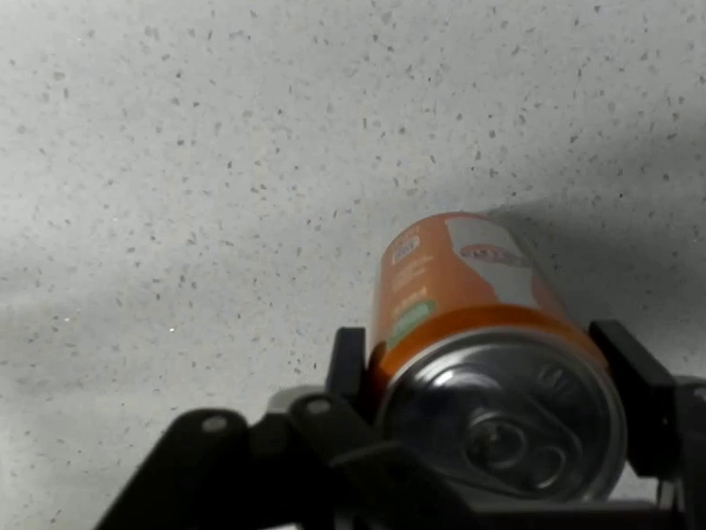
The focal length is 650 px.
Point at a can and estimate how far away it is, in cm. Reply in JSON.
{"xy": [492, 393], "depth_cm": 13.1}
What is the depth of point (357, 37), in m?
0.243
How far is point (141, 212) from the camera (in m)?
0.268
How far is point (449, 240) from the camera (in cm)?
18.2
